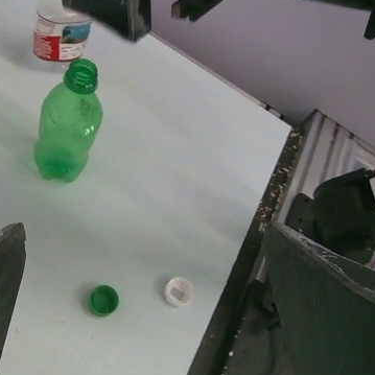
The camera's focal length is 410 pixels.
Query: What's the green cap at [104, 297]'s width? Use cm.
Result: 3.1
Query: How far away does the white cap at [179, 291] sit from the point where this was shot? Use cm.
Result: 45.3
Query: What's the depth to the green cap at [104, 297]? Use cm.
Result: 41.9
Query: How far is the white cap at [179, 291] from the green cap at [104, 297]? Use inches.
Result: 3.4
